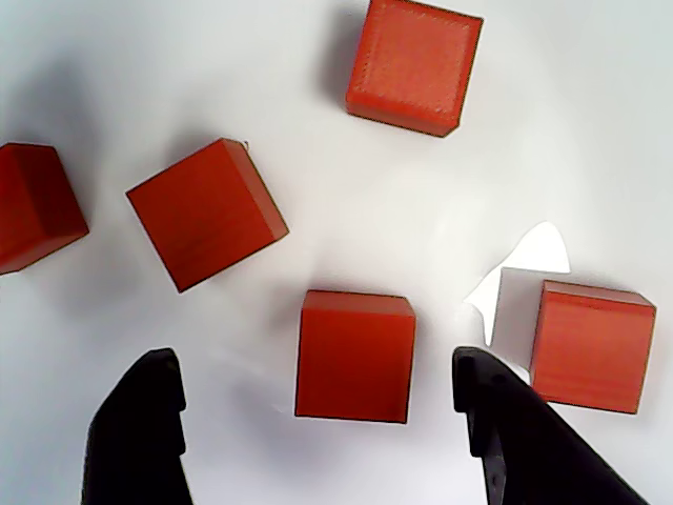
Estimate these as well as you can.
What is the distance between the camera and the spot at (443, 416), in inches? 5in or so.
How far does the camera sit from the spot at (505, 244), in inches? Depth: 5in.
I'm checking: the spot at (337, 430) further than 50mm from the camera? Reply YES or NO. YES
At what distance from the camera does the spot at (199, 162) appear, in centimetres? The spot at (199, 162) sits about 10cm away.
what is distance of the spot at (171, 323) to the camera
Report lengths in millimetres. Roughly 119mm.
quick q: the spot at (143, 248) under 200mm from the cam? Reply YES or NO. YES
